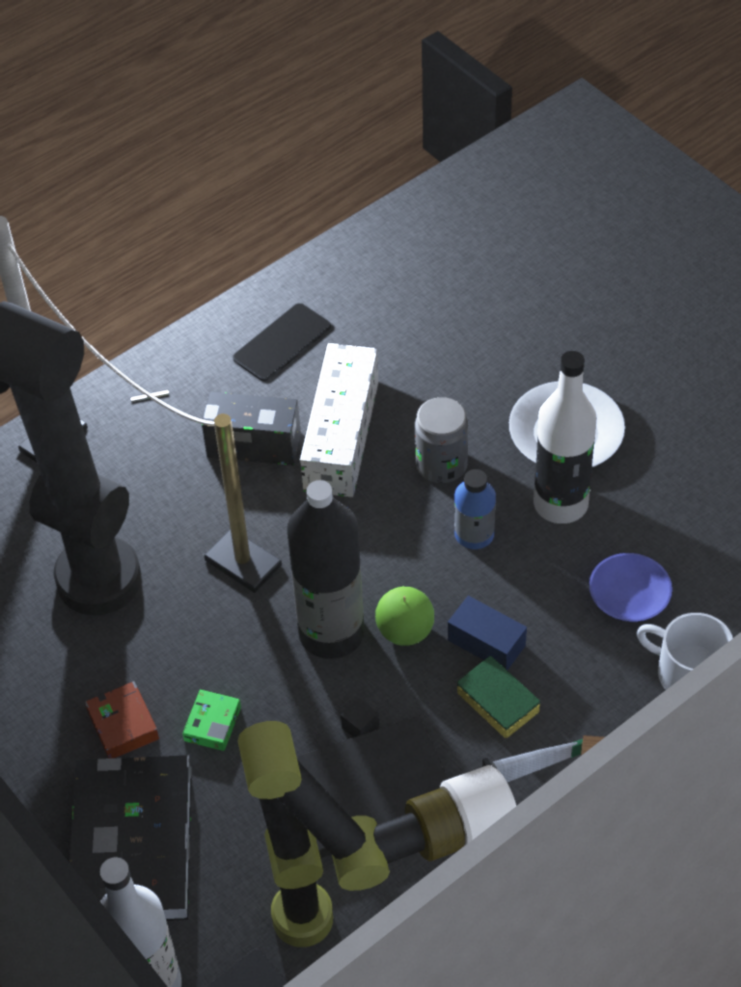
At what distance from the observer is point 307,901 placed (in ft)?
7.282

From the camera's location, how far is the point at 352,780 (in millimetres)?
2388

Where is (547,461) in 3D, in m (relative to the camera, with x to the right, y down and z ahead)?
(0.235, -0.043, 2.547)

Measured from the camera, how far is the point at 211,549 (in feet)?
8.584

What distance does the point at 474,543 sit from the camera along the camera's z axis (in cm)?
261.0

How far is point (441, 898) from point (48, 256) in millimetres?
2405

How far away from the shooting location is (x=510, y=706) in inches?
96.09

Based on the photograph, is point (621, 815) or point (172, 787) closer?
point (621, 815)

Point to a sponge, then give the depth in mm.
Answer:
[498, 697], 2449 mm

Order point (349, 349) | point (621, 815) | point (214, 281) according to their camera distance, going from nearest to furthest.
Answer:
point (621, 815)
point (349, 349)
point (214, 281)

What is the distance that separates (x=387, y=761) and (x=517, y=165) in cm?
111.0

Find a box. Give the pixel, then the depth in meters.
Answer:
[341, 418], 2.673 meters

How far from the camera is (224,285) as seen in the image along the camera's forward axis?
3.771 m

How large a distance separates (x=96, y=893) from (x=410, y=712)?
0.462 m

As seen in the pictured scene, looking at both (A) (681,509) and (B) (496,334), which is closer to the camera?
(A) (681,509)

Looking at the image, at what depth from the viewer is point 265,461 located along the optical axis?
2.718 metres

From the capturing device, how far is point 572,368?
7.928ft

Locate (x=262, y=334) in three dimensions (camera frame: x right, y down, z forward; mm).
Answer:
(-160, -236, 2857)

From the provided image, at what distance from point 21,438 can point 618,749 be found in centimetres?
128.3
